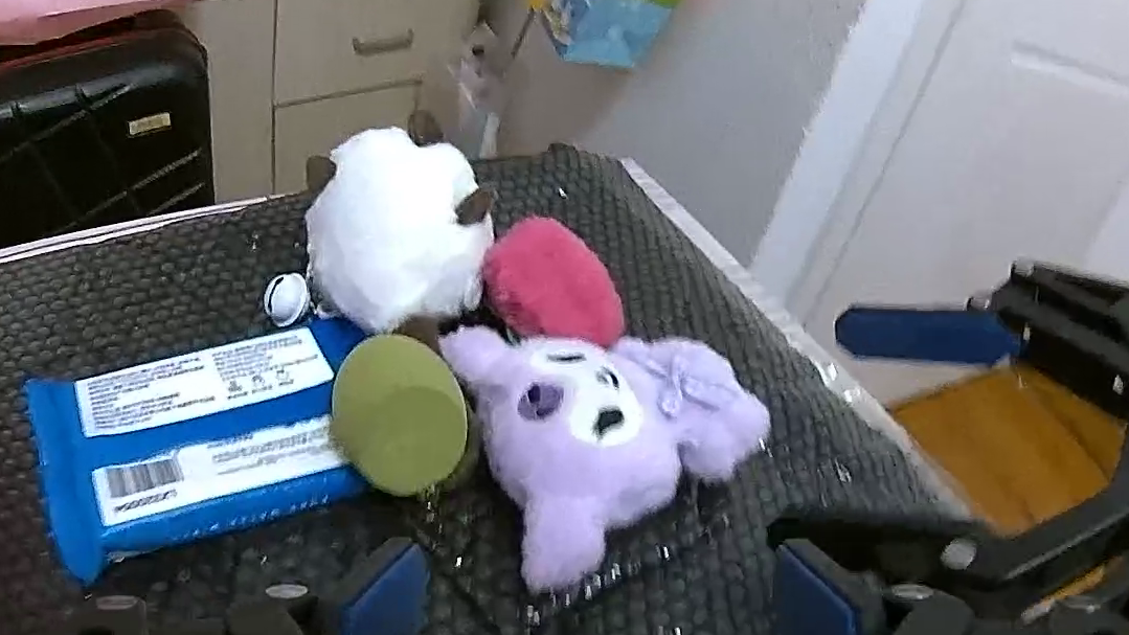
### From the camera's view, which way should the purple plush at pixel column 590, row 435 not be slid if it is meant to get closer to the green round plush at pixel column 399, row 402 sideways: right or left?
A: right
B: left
A

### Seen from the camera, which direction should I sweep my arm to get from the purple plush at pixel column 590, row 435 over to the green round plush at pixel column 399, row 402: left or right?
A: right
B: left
B

